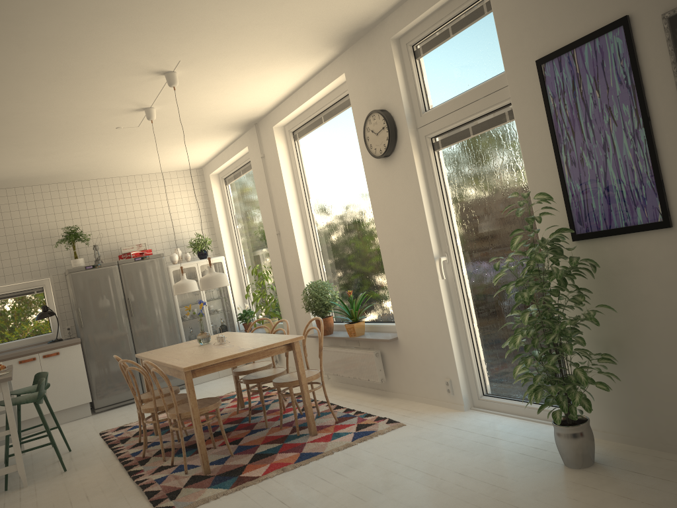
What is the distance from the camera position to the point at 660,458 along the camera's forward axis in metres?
2.86

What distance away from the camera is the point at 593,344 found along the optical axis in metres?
3.18

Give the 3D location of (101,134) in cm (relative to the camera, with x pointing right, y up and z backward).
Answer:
(-232, 112, -573)

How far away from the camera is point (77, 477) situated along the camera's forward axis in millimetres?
4518

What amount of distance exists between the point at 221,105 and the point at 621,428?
168 inches

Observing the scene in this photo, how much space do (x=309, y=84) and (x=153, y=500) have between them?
3629 millimetres

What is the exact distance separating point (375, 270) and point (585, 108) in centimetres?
263

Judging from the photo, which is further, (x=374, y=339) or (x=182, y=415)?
(x=374, y=339)

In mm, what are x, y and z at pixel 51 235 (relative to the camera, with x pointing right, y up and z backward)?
(-3615, 175, -7396)

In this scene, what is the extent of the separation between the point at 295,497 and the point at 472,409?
1.55m

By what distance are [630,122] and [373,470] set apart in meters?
2.34

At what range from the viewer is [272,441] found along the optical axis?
441 cm

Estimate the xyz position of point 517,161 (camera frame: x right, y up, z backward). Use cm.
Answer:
(109, 54, -358)

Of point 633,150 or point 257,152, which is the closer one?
point 633,150

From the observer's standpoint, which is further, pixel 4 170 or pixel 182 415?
pixel 4 170

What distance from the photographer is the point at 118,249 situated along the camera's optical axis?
25.5ft

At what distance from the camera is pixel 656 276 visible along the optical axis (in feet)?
9.21

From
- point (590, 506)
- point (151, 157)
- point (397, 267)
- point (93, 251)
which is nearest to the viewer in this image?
point (590, 506)

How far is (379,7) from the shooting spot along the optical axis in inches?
159

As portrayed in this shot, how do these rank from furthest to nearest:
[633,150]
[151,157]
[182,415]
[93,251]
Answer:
1. [93,251]
2. [151,157]
3. [182,415]
4. [633,150]

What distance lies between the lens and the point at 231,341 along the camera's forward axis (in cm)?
485

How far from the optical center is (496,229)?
3.82 metres

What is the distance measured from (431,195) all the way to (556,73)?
139cm
